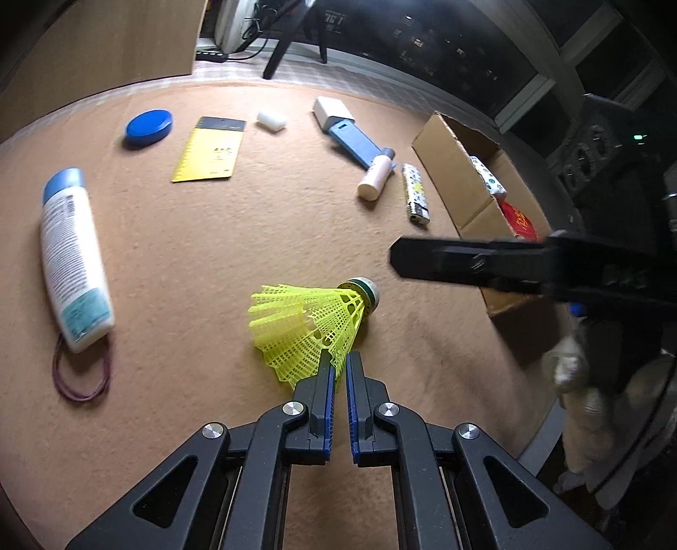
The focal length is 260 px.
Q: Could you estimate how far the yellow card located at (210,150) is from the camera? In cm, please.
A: 19.8 cm.
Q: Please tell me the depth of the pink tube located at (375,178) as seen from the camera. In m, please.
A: 0.233 m.
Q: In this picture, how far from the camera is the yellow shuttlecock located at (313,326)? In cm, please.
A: 13.4 cm.
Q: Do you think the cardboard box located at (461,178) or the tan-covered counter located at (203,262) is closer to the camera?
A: The tan-covered counter.
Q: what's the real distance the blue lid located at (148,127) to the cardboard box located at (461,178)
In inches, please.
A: 13.5 in.
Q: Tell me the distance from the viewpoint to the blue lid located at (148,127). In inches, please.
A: 6.6 in.
